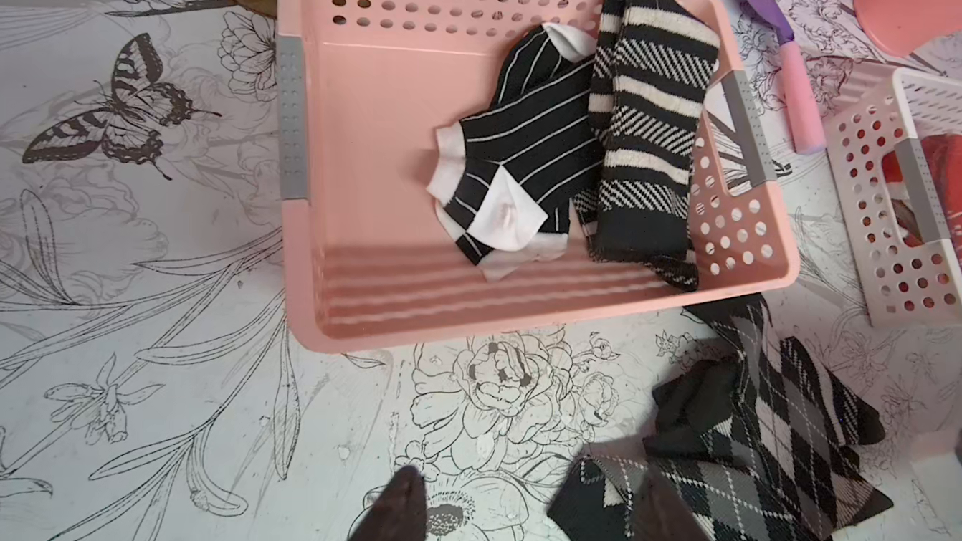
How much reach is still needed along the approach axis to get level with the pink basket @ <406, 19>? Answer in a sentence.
The forward distance from the fingertips along the approach axis to the pink basket @ <406, 19> is 283 millimeters.

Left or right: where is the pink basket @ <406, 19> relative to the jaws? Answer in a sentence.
The pink basket @ <406, 19> lies to the gripper's left.

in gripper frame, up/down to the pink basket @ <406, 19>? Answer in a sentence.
According to the wrist camera, the pink basket @ <406, 19> sits relative to the claw's center line at 55 millimeters up.

